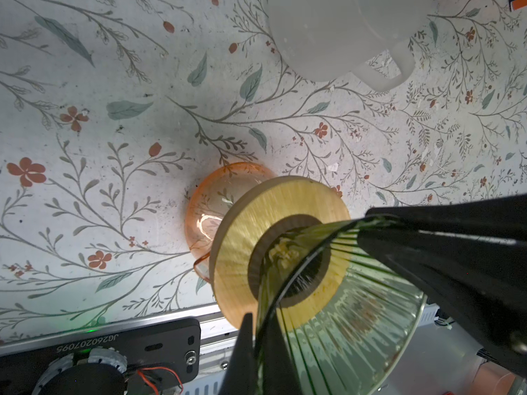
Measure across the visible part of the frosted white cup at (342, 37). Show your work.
True size ≈ 9.6 cm
Edge pixels: (273, 37), (409, 37)
Apparent size = 409 - 273 = 136 px
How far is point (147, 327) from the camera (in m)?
0.226
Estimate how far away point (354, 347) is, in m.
0.139
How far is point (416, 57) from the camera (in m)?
0.277
